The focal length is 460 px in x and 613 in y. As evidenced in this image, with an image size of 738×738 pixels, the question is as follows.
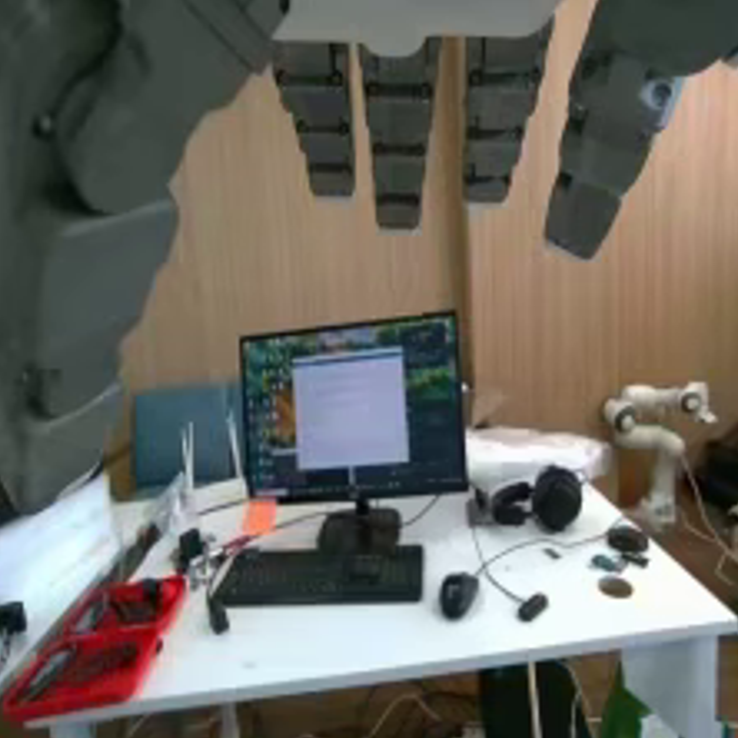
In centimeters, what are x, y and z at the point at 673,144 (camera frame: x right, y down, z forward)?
(181.4, -101.0, 267.1)

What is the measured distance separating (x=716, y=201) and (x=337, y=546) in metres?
2.935

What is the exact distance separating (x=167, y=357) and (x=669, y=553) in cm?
305.7

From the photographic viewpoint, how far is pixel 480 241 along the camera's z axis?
8.512 ft

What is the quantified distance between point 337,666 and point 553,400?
7.391 feet

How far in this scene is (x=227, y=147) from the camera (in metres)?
2.788

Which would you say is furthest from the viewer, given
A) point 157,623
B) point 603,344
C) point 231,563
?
point 603,344

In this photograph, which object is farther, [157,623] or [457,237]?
[457,237]

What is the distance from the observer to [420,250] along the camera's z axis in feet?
9.344

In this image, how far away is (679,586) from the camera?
2.746 ft

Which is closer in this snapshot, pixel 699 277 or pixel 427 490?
pixel 427 490

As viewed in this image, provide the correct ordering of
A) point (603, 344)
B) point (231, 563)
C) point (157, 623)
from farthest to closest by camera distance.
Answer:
1. point (603, 344)
2. point (231, 563)
3. point (157, 623)

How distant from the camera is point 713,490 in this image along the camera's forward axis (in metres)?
2.764

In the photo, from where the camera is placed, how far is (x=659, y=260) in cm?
273.5

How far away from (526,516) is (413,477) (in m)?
0.281

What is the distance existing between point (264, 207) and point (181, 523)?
193.3 centimetres

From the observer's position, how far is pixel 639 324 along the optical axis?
274.7 centimetres

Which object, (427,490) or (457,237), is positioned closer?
(427,490)

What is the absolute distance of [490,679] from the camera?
41.86 inches

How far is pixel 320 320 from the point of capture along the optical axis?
289.0 cm

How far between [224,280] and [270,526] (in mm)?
2008

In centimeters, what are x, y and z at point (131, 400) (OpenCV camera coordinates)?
(-151.8, 15.2, 291.2)

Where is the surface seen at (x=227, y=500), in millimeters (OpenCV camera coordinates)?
(-438, 307, 1415)
